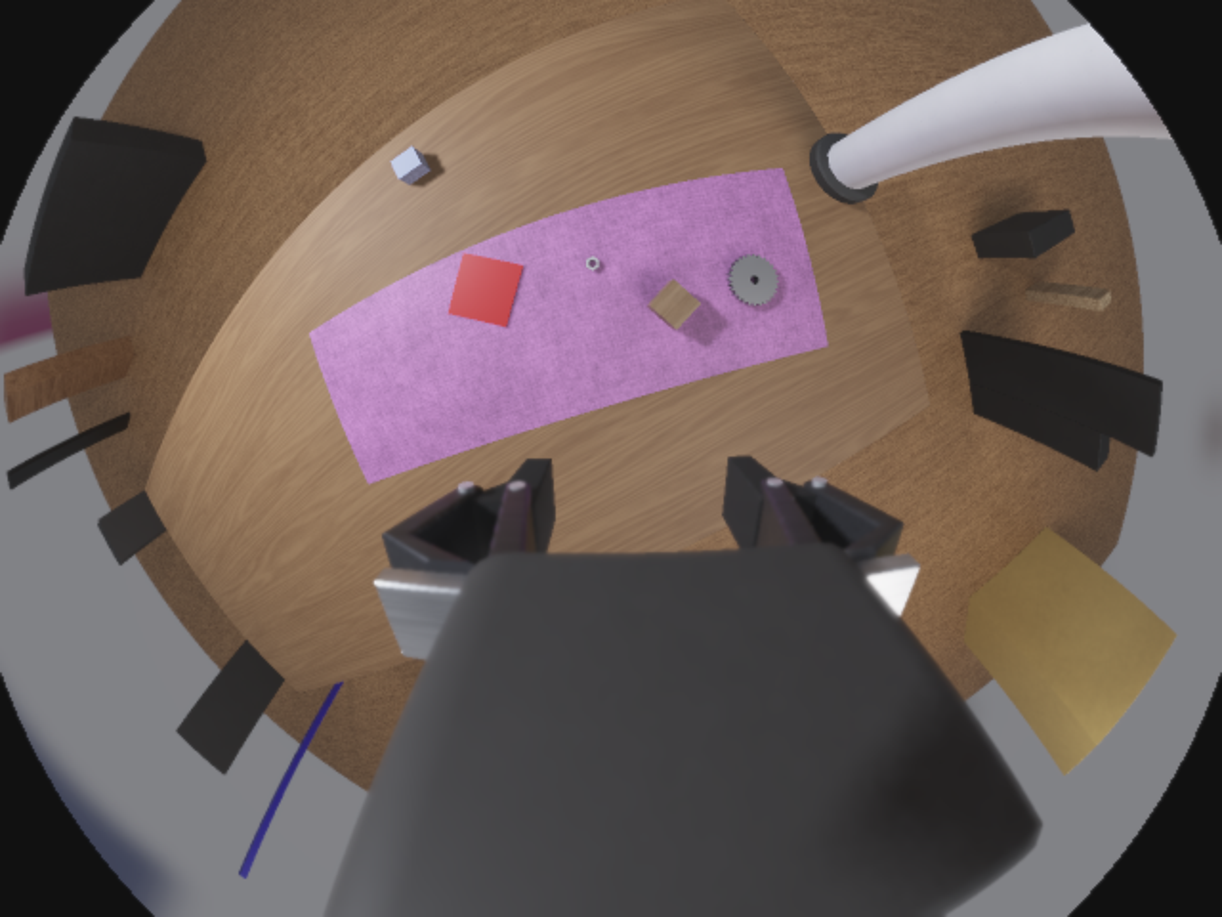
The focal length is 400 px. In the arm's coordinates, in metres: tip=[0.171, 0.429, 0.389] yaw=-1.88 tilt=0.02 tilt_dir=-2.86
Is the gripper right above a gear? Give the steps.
Gear: at (760, 276)
Spot straight below the gripper: (617, 370)
Offset right in the picture ≈ 0.153 m
Offset up in the picture ≈ 0.108 m
Picture right, in the arm's axes = (cos(yaw), sin(yaw)) = (cos(-1.88), sin(-1.88)) = (-0.304, -0.953)
Picture up, in the arm's axes = (-sin(yaw), cos(yaw)) = (0.953, -0.304)
Move = offset right × picture right + offset up × picture up = 0.153 × (-0.304, -0.953) + 0.108 × (0.953, -0.304) = (0.056, -0.179) m
Target = tip + move = (0.171, 0.429) + (0.056, -0.179) = (0.227, 0.250) m
Length of the move = √(0.056² + (-0.179)²) = 0.188 m
Lined up (within 0.02 m)? 0.188 ≥ 0.02, so no
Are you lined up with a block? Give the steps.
Block: at (673, 304)
Spot straight below the gripper: (617, 370)
Offset right in the picture ≈ 0.053 m
Offset up in the picture ≈ 0.070 m
Picture right, in the arm's axes = (cos(yaw), sin(yaw)) = (cos(-1.88), sin(-1.88)) = (-0.304, -0.953)
Picture up, in the arm's axes = (-sin(yaw), cos(yaw)) = (0.953, -0.304)
Move = offset right × picture right + offset up × picture up = 0.053 × (-0.304, -0.953) + 0.070 × (0.953, -0.304) = (0.051, -0.072) m
Target = tip + move = (0.171, 0.429) + (0.051, -0.072) = (0.222, 0.357) m
Length of the move = √(0.051² + (-0.072)²) = 0.088 m
Lined up (within 0.02 m)? 0.088 ≥ 0.02, so no
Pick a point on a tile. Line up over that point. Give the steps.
Tile: at (485, 289)
Spot straight below the gripper: (617, 370)
Offset right in the picture ≈ -0.138 m
Offset up in the picture ≈ 0.094 m
Picture right, in the arm's axes = (cos(yaw), sin(yaw)) = (cos(-1.88), sin(-1.88)) = (-0.304, -0.953)
Picture up, in the arm's axes = (-sin(yaw), cos(yaw)) = (0.953, -0.304)
Move = offset right × picture right + offset up × picture up = -0.138 × (-0.304, -0.953) + 0.094 × (0.953, -0.304) = (0.132, 0.103) m
Target = tip + move = (0.171, 0.429) + (0.132, 0.103) = (0.303, 0.532) m
Length of the move = √(0.132² + 0.103²) = 0.167 m
Lined up already (within 0.02 m)? 0.167 ≥ 0.02, so no
